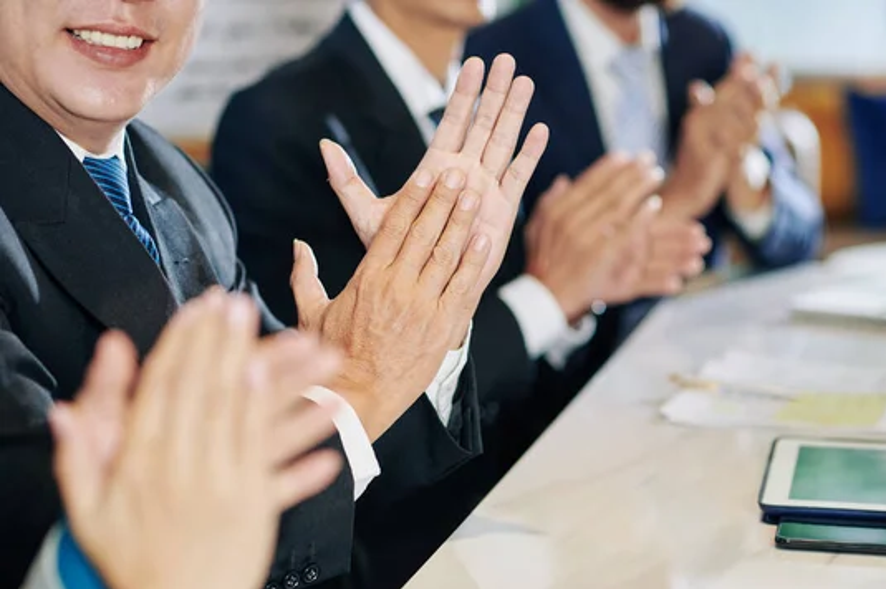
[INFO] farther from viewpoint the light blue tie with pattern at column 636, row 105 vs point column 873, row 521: The light blue tie with pattern at column 636, row 105.
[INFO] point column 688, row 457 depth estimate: 8 feet.
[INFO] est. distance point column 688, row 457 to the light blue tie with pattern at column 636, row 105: 5 feet.
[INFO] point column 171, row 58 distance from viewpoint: 8 feet.
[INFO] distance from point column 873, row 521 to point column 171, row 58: 3 feet.
